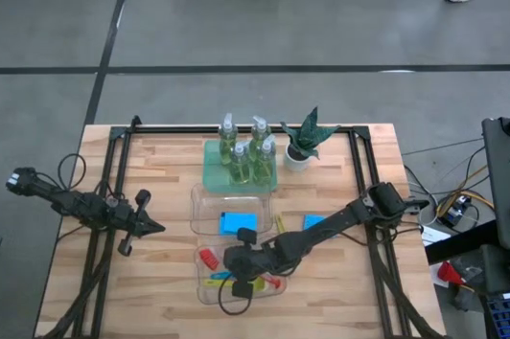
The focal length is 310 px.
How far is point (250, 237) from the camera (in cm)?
87.5
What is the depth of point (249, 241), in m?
0.868
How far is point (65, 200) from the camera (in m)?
0.859
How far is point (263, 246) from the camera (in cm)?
74.3
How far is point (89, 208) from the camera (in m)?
0.772
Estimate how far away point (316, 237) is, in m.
0.693
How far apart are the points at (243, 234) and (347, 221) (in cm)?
30.5
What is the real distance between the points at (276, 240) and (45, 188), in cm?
66.1
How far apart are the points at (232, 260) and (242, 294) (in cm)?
9.4
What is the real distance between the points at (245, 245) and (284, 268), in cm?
18.0
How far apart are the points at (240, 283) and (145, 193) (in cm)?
36.2
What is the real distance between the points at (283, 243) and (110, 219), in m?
0.468
